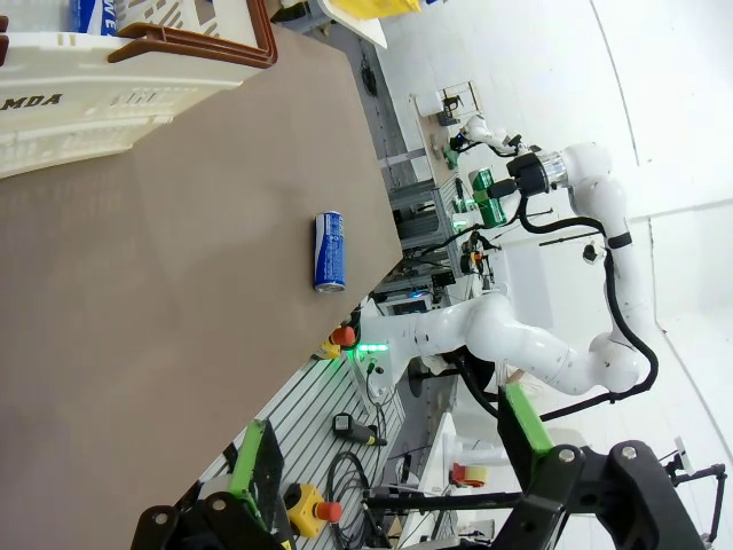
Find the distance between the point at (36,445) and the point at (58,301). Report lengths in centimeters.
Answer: The point at (36,445) and the point at (58,301) sit about 12.5 centimeters from each other.
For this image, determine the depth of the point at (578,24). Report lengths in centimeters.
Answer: The camera sees the point at (578,24) at a depth of 310.1 centimeters.
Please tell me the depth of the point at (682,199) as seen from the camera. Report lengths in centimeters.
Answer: The point at (682,199) appears at a camera distance of 328.0 centimeters.
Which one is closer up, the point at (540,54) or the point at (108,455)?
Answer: In this photo, of the point at (540,54) and the point at (108,455), the one closer to the camera is the point at (108,455).
